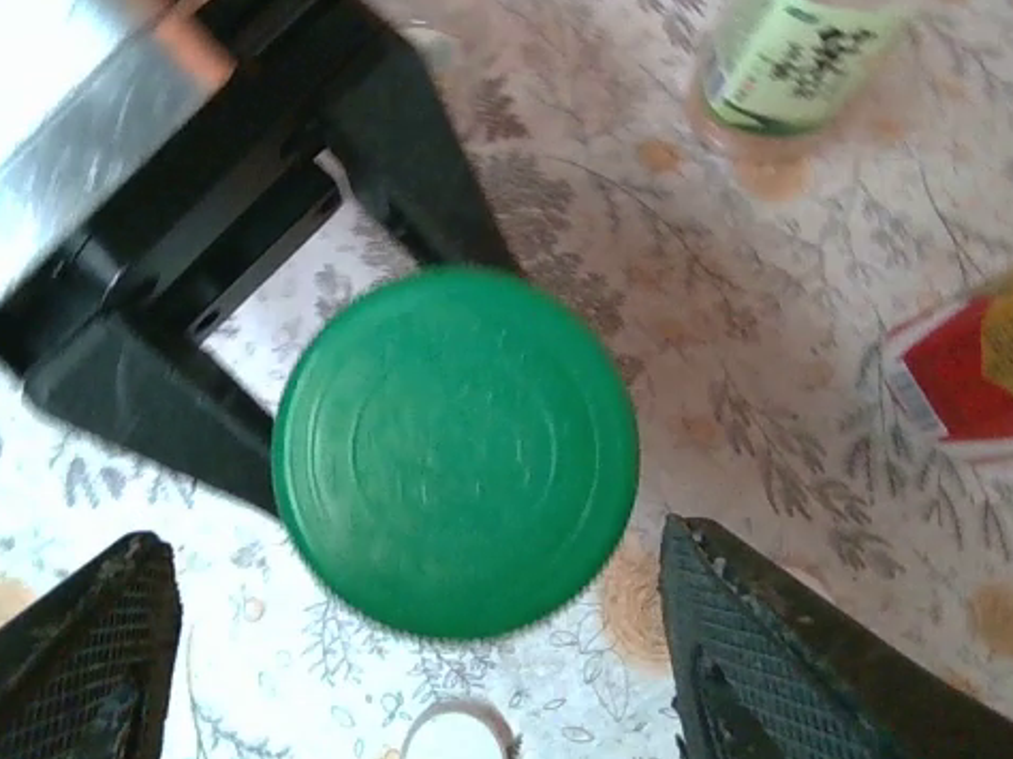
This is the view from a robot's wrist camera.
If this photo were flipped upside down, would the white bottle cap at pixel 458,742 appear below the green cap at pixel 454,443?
no
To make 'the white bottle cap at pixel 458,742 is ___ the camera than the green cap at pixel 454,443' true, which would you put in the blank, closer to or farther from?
farther from
